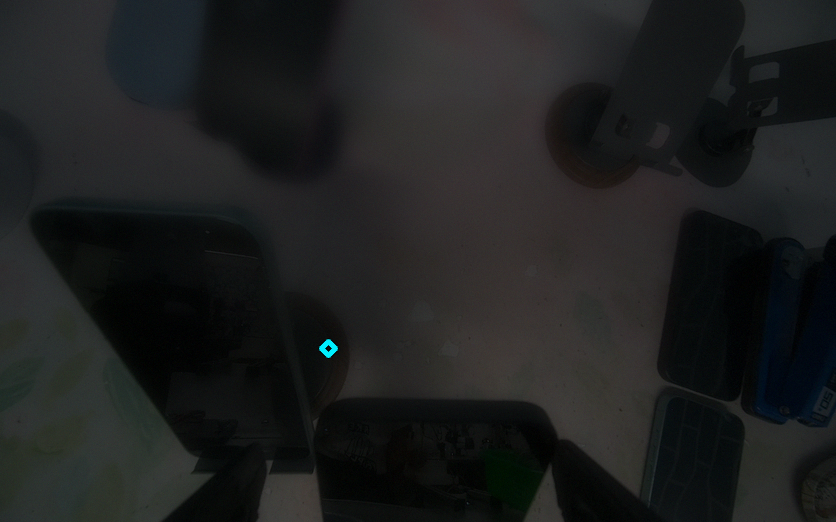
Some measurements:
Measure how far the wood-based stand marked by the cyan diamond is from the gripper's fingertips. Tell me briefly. 0.134 metres in a straight line.
